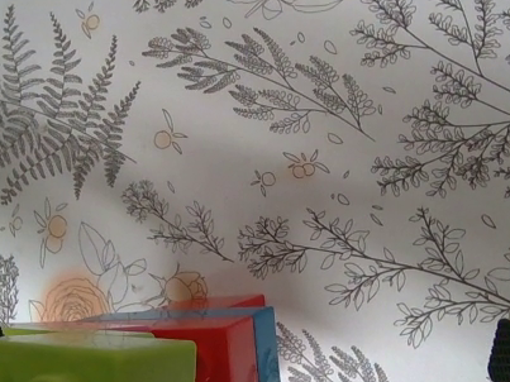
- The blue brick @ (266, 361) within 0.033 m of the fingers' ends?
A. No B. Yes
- A
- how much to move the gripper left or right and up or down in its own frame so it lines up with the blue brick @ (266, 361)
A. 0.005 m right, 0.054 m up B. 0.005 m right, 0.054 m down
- B
